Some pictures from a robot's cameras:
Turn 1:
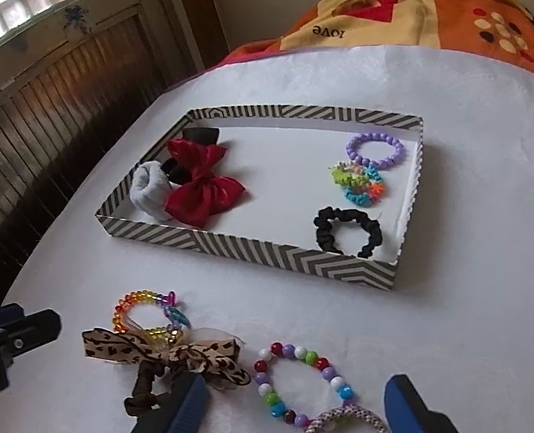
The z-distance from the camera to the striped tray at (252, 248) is 11in.
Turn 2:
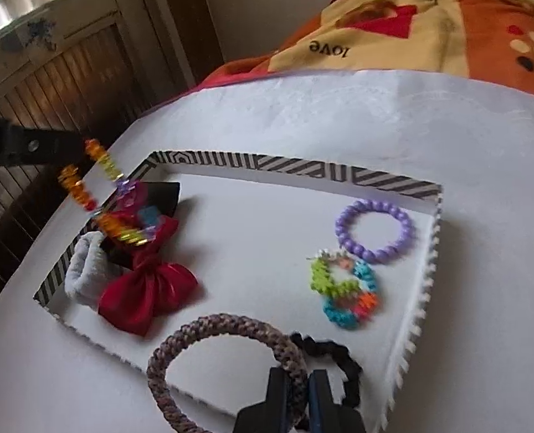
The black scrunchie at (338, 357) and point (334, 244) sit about 4in from each other.
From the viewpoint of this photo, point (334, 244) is 11in away.
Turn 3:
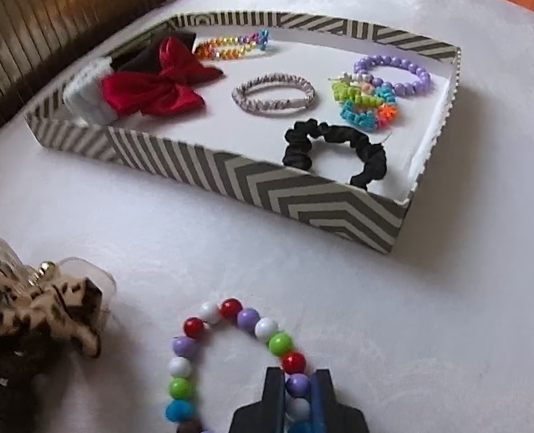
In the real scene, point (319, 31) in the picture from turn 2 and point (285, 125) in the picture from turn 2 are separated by 8in, point to point.
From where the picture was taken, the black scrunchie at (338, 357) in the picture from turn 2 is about 8in away.
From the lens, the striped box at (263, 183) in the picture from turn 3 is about 6in away.
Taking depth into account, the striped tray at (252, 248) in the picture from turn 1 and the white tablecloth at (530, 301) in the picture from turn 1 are 10in apart.
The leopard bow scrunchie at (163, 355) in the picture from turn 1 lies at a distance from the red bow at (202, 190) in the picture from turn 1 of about 7in.
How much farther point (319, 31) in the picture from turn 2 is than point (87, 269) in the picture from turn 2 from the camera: 8in.
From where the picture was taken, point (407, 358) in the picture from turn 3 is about 5in away.
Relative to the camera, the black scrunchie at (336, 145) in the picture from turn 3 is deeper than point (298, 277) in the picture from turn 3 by 2in.
